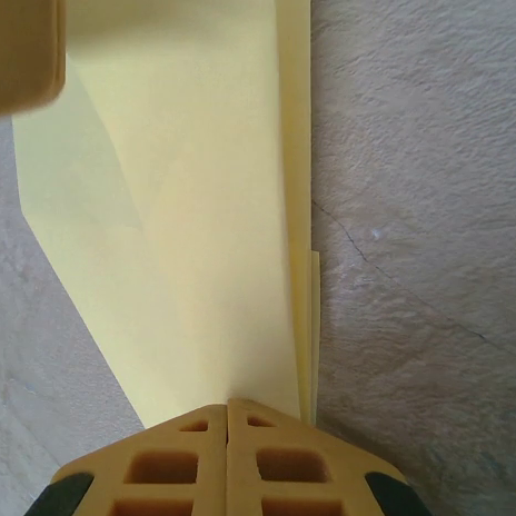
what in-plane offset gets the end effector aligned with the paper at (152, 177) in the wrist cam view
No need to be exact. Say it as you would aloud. Left by two centimetres, then up by five centimetres.
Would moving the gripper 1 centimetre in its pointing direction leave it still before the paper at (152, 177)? Yep.
